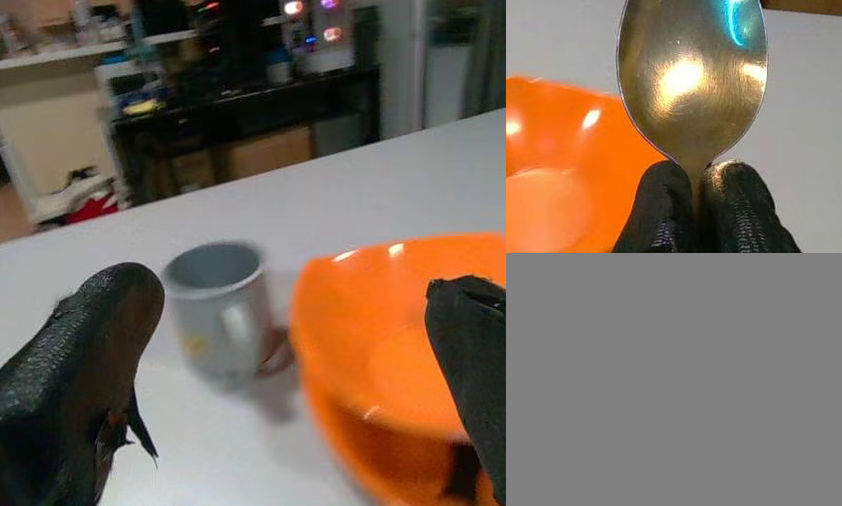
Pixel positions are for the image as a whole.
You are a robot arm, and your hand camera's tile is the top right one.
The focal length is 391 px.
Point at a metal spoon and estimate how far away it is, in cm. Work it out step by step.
Location: (694, 56)
Opposite edges: (617, 51), (767, 51)
Size in pixels = 767 - 617 = 150 px
True size ≈ 4.5 cm
Depth = focal length * true size / size in pixels = 391 * 4.5 / 150 = 11.7 cm
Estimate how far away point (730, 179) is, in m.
0.085
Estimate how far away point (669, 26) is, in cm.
11.5
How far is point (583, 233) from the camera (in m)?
0.252
